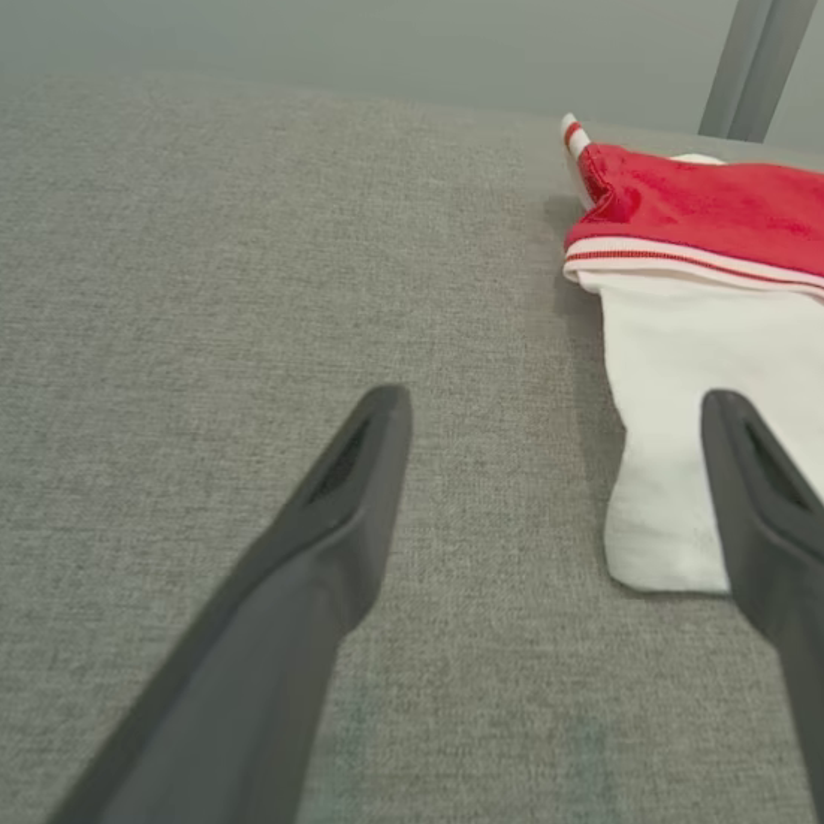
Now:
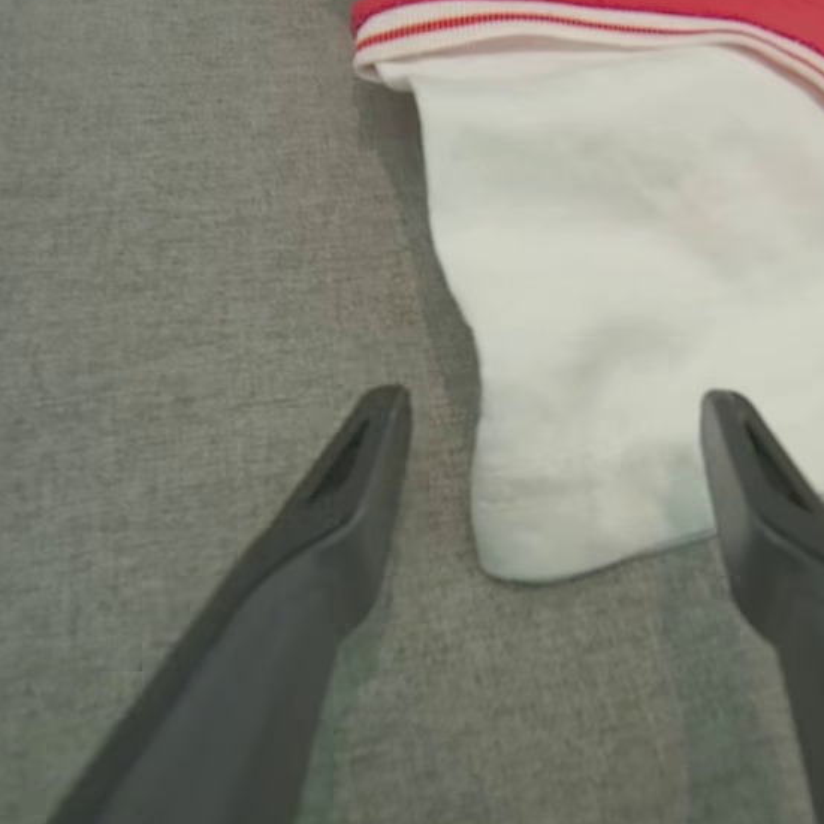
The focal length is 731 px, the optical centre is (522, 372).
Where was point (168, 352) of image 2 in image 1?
[469, 433]
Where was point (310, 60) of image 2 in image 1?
[548, 260]
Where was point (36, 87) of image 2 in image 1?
[380, 254]
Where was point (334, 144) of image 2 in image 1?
[565, 319]
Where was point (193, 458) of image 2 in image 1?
[485, 497]
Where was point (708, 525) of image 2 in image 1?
hidden
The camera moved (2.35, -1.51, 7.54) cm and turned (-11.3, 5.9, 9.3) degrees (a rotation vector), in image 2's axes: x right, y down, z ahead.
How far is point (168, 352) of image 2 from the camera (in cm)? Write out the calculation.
In image 1: (469, 433)
Lens distortion: small
Corrected for the turn = (469, 433) rotated by (11.3, -5.9, -9.3) degrees = (391, 303)
Shift in x = 391 − 168 = 223 px
Pixels from centre = 391 − 522 = -131 px
Depth = (focal length × move right − pixels from centre × move ahead) ÷ shift = (731 × 2.35 − (-131) × 7.54) ÷ 223 = (1717.85 − (-987.74)) ÷ 223 = 2705.59 ÷ 223 = 12.1 cm
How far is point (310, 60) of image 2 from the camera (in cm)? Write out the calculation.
In image 1: (548, 260)
Lens distortion: small
Corrected for the turn = (548, 260) rotated by (11.3, -5.9, -9.3) degrees = (440, 109)
Shift in x = 440 − 310 = 130 px
Pixels from centre = 440 − 522 = -82 px
Depth = (focal length × move right − pixels from centre × move ahead) ÷ shift = (731 × 2.35 − (-82) × 7.54) ÷ 130 = (1717.85 − (-618.28)) ÷ 130 = 2336.13 ÷ 130 = 18.0 cm
